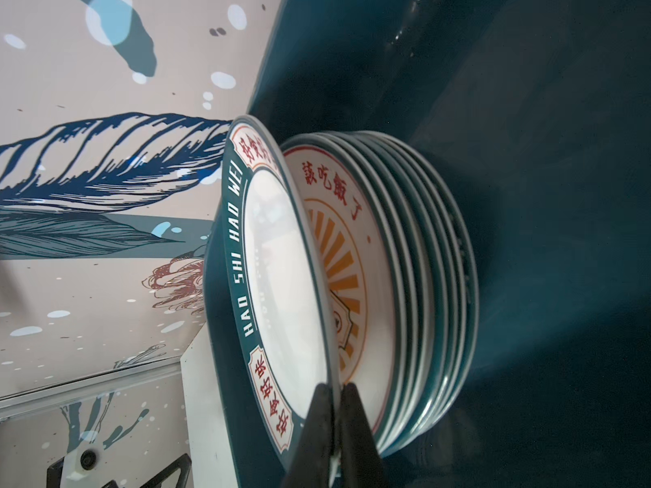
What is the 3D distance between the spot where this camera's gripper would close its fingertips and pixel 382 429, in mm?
36

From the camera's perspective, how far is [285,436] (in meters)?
0.178

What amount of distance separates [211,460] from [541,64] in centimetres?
68.4

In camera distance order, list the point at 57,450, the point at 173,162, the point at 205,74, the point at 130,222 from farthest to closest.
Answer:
the point at 57,450 → the point at 130,222 → the point at 173,162 → the point at 205,74

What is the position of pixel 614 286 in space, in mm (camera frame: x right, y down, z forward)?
(105, 15, 96)

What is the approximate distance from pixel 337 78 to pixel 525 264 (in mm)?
143

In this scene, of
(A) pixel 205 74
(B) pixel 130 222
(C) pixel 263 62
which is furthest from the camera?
(B) pixel 130 222

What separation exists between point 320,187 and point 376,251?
0.051m

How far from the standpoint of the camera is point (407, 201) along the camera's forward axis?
0.386ft

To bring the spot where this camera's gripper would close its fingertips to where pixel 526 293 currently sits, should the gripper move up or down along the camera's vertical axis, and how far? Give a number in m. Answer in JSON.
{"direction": "up", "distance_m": 0.029}

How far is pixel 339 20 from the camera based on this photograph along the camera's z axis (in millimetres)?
146

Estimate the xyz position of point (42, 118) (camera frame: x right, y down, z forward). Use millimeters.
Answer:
(-176, -73, 177)

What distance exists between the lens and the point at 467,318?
0.118 metres

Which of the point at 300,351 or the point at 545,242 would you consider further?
the point at 300,351

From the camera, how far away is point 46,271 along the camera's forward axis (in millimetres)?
308

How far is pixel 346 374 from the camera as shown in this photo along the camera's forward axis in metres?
0.146

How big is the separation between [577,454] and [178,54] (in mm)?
270

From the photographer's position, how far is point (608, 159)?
96 millimetres

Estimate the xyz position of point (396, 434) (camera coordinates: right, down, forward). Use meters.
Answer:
(0.031, 0.078, 0.120)

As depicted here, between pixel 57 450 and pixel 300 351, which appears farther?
pixel 57 450

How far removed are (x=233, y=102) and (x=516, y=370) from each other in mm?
230

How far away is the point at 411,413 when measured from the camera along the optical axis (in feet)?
0.385

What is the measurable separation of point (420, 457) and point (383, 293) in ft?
0.376

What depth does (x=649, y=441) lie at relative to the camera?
90mm

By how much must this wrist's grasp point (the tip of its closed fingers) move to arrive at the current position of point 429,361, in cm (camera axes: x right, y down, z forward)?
(4.0, -0.4, 1.7)

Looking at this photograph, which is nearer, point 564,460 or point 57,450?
point 564,460

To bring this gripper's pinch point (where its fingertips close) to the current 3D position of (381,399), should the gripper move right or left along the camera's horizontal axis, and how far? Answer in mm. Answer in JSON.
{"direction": "right", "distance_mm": 21}
